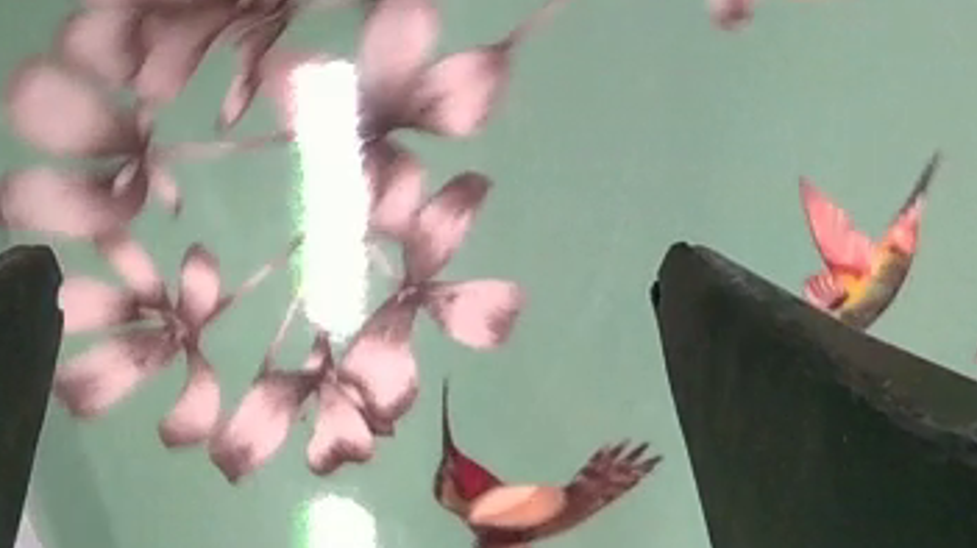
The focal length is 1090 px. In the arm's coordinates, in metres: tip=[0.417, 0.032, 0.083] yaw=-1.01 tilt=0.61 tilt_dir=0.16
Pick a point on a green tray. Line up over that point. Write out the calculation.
Green tray: pixel (585, 45)
Spot straight below the gripper: (275, 137)
Error right in the picture ≈ 0.062 m
Error up in the picture ≈ 0.013 m
Picture right, in the arm's axes = (cos(yaw), sin(yaw)) = (cos(-1.01), sin(-1.01)) = (0.532, -0.847)
Picture up, in the arm's axes = (-sin(yaw), cos(yaw)) = (0.847, 0.532)
Move = error right · picture right + error up · picture up = 0.062 · (0.532, -0.847) + 0.013 · (0.847, 0.532) = (0.044, -0.046) m
New position = tip + move = (0.417, 0.032) + (0.044, -0.046) = (0.461, -0.014) m
Distance to move = √(0.044² + (-0.046)²) = 0.064 m
Lined up before moving (within 0.02 m)? 0.064 ≥ 0.02, so no
